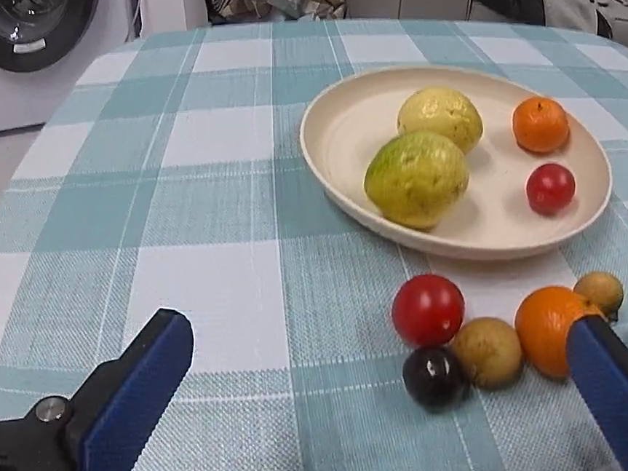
Is the green fruit at (416, 176) too wide to fit between gripper fingers that open to 2 centimeters?
Yes
For the cream plate at (351, 120) to reach the green fruit at (416, 176), which depth direction relative to the camera is needed: farther or closer?
closer
